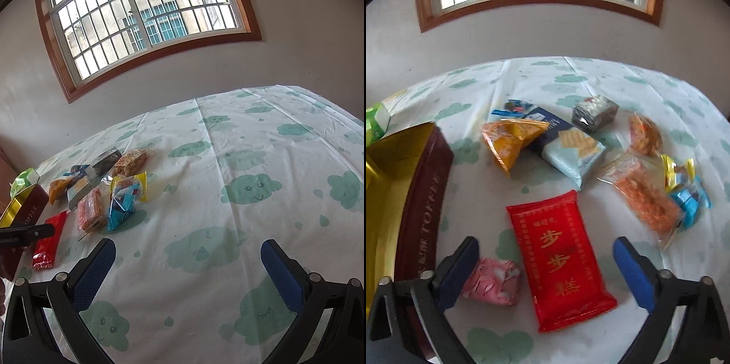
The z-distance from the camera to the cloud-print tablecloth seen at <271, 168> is 19.1 cm.
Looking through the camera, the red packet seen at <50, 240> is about 19.5 cm away.
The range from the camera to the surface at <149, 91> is 109.3 cm.
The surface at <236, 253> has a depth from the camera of 12.9 cm.
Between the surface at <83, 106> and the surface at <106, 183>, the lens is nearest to the surface at <106, 183>.
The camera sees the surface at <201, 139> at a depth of 29.6 cm.
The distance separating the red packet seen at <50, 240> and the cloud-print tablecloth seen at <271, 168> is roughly 32.8 cm.
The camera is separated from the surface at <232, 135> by 27.7 cm.
